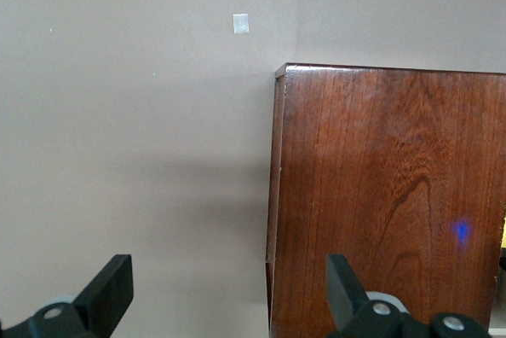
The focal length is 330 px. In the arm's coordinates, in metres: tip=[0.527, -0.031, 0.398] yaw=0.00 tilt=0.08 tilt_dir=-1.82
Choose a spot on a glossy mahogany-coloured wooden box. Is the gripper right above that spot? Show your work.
Glossy mahogany-coloured wooden box: at (393, 165)
Where the gripper would land: (249, 133)
Gap right in the picture ≈ 0.160 m
Gap up in the picture ≈ -0.004 m
Picture right, in the arm's axes = (cos(yaw), sin(yaw)) = (cos(0.00), sin(0.00)) = (1.000, 0.000)
Picture up, in the arm's axes = (-sin(yaw), cos(yaw)) = (0.000, 1.000)
Move = gap right × picture right + gap up × picture up = 0.160 × (1.000, 0.000) + (-0.004) × (0.000, 1.000) = (0.160, -0.004) m
Target = tip + move = (0.527, -0.031) + (0.160, -0.004) = (0.687, -0.035) m
Distance to move = √(0.160² + (-0.004)²) = 0.160 m
Lined up (within 0.02 m)? 0.160 ≥ 0.02, so no
